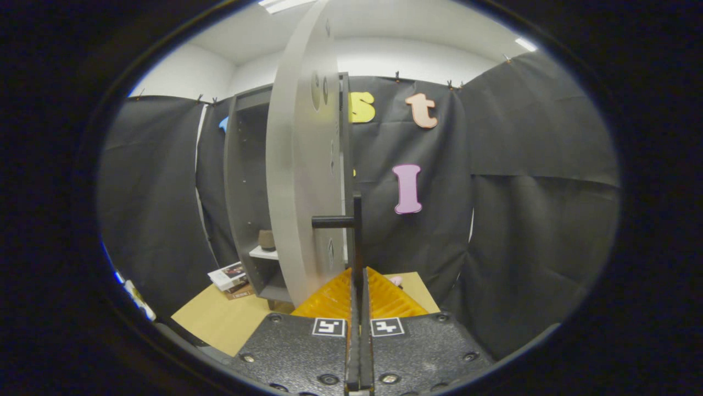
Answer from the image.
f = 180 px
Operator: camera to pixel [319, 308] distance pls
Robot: about 7.1 cm
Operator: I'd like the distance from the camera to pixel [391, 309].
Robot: about 6.9 cm
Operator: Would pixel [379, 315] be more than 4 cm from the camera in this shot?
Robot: yes
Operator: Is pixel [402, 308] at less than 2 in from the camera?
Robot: no
